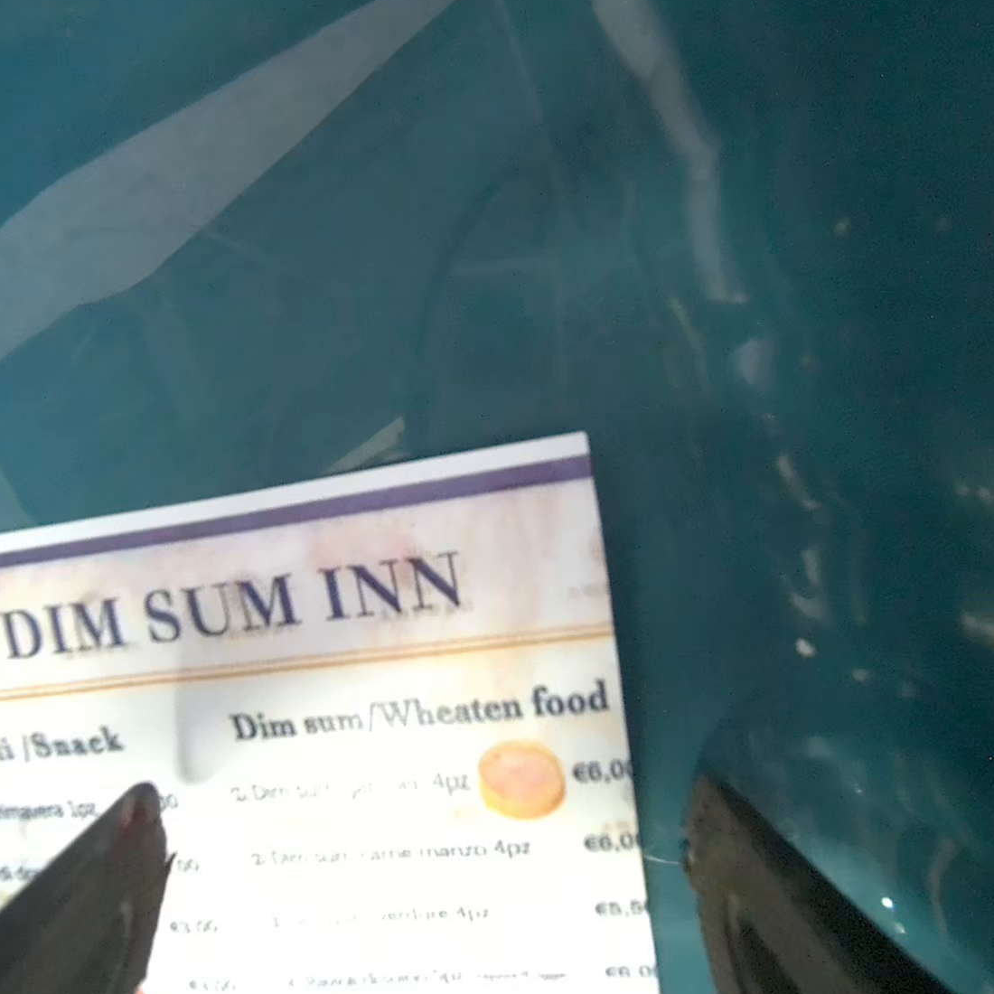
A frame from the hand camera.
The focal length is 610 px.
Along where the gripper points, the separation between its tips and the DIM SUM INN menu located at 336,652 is 1.3 cm.
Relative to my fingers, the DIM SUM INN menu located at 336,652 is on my left.
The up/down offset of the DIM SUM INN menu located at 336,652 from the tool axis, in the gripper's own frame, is 2.1 cm up.
